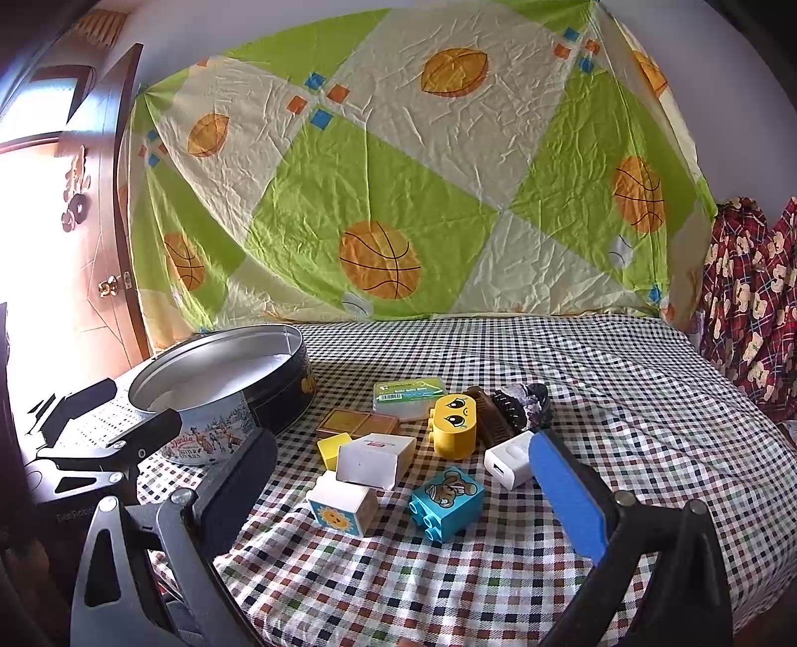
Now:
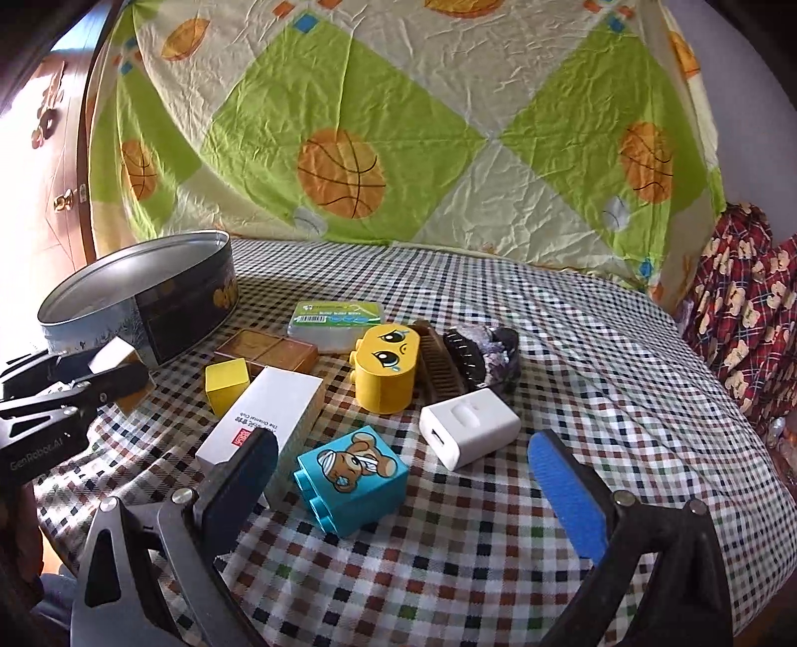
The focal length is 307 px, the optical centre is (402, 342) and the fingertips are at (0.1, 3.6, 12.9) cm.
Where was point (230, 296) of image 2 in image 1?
[312, 383]
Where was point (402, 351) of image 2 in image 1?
[465, 413]
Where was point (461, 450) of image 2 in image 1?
[516, 475]
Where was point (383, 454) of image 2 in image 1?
[467, 482]
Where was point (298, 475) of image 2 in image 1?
[413, 503]
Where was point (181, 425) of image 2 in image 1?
[302, 486]
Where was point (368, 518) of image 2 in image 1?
[460, 526]
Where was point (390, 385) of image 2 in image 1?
[460, 439]
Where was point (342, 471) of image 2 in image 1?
[443, 495]
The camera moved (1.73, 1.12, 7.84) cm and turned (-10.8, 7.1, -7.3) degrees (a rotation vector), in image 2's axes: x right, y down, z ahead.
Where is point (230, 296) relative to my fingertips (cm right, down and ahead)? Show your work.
Same point in image 1: (312, 383)
Lens distortion: too large to triangulate
Depth by eye ≈ 27.7 cm
Right of the camera ≈ -17.6 cm
Down from the camera ≈ -4.7 cm
From the fingertips = (right, down, depth) − fingertips = (-17.6, -4.7, 27.7) − (0.1, 3.6, 12.9) = (-17.7, -8.3, 14.8) cm
Would the fingertips close on that exact spot? no
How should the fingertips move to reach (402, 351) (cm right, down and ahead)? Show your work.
Same point in image 1: (465, 413)
Lens distortion: too large to triangulate
Depth by eye ≈ 19.6 cm
Right of the camera = (x − centre x) × depth / focal length = (402 − 402) × 19.6 / 307 = 0.0 cm
Down from the camera = (y − centre y) × depth / focal length = (351 − 342) × 19.6 / 307 = 0.6 cm
From the fingertips = (right, down, depth) − fingertips = (0.0, 0.6, 19.6) − (0.1, 3.6, 12.9) = (-0.1, -3.0, 6.7) cm
Would the fingertips close on that exact spot? no
